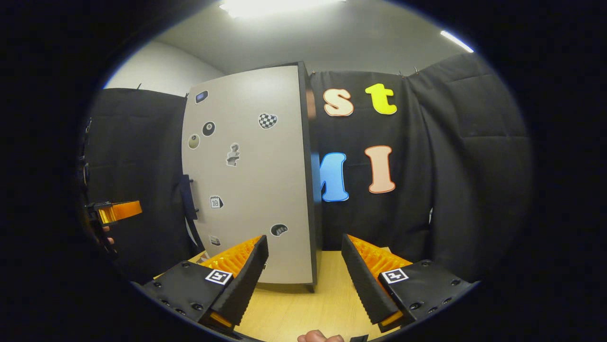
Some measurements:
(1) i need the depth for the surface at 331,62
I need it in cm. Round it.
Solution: That's 89 cm.
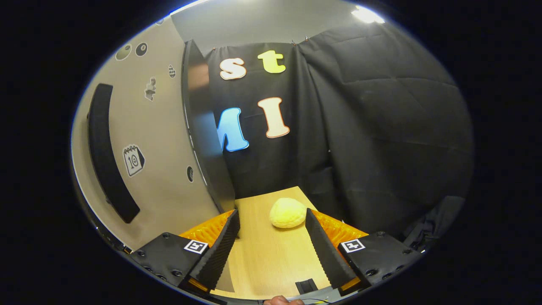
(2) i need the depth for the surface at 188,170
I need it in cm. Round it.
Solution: That's 27 cm.
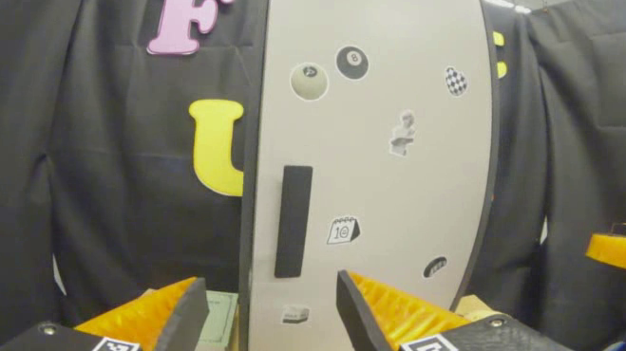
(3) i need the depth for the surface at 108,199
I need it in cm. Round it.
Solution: That's 82 cm.
